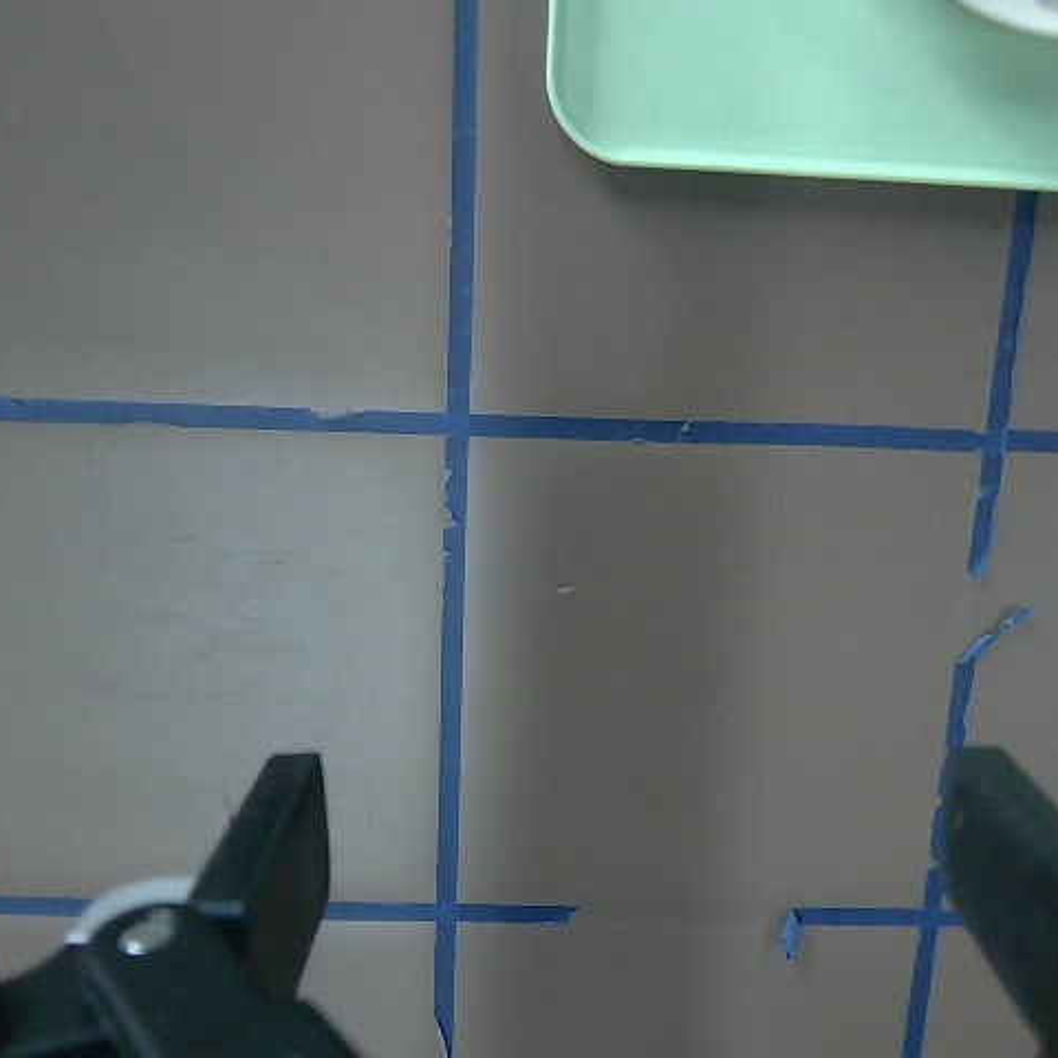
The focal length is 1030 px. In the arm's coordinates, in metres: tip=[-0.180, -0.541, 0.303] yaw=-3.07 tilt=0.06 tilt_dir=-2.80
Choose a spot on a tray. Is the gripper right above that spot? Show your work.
Tray: pixel (865, 89)
Going straight down, the gripper lands at: (563, 482)
Gap right in the picture ≈ 0.128 m
Gap up in the picture ≈ 0.162 m
Picture right, in the arm's axes = (cos(yaw), sin(yaw)) = (cos(-3.07), sin(-3.07)) = (-0.997, -0.072)
Picture up, in the arm's axes = (-sin(yaw), cos(yaw)) = (0.072, -0.997)
Move = gap right · picture right + gap up · picture up = 0.128 · (-0.997, -0.072) + 0.162 · (0.072, -0.997) = (-0.116, -0.171) m
Goal = tip + move = (-0.180, -0.541) + (-0.116, -0.171) = (-0.296, -0.712) m
Length of the move = √((-0.116)² + (-0.171)²) = 0.207 m
Lined up (within 0.02 m)? 0.207 ≥ 0.02, so no
